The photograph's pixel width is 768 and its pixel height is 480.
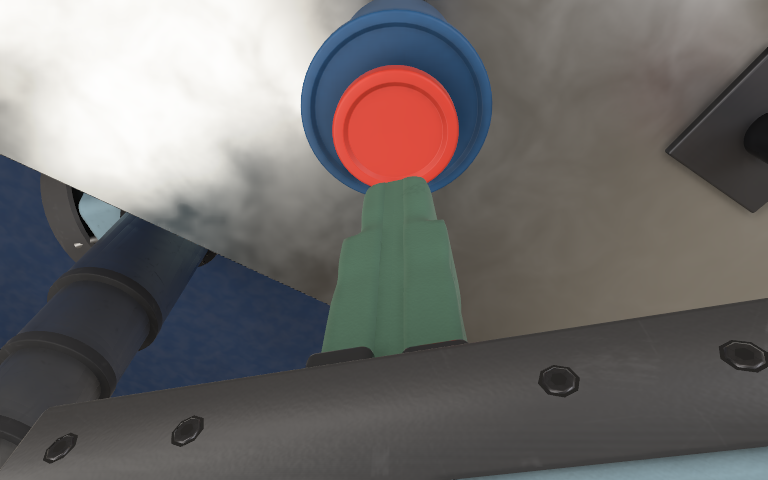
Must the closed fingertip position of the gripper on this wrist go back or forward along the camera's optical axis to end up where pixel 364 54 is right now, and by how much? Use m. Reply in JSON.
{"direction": "forward", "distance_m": 0.064}

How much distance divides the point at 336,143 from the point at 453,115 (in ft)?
0.174

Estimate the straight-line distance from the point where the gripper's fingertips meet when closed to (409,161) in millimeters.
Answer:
68

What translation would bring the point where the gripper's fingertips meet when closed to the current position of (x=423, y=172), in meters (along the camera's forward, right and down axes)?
(0.065, 0.013, -0.020)

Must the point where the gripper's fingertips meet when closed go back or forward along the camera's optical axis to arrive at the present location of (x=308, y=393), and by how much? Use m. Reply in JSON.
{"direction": "back", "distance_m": 0.087}

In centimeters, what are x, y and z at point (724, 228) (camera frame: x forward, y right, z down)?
(39.6, 28.9, -1.0)

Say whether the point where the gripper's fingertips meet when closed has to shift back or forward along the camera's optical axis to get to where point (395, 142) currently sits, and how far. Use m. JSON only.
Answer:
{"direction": "forward", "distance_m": 0.058}

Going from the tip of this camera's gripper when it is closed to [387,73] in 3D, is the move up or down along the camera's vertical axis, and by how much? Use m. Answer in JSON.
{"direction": "up", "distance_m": 0.058}

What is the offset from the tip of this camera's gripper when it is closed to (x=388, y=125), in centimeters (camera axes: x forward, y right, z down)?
(5.4, -0.4, -4.0)

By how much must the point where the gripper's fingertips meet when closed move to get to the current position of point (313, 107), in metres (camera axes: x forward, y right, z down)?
(0.077, -0.041, -0.054)

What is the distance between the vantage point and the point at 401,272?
0.346 ft

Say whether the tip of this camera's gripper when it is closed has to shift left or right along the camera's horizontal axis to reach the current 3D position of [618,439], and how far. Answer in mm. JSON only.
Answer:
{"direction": "right", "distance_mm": 19}

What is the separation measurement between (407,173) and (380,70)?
0.048 metres

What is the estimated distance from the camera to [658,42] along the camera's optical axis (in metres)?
0.318

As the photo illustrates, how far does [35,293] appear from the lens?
152.5cm

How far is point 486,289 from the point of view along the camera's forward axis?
440 mm

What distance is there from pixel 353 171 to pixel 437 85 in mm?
54

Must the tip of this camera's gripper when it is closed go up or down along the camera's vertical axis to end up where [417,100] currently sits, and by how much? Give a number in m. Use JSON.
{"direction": "up", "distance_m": 0.049}

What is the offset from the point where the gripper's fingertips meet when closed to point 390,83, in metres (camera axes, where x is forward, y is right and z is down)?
(0.043, -0.003, -0.055)

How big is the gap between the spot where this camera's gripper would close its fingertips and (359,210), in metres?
0.247
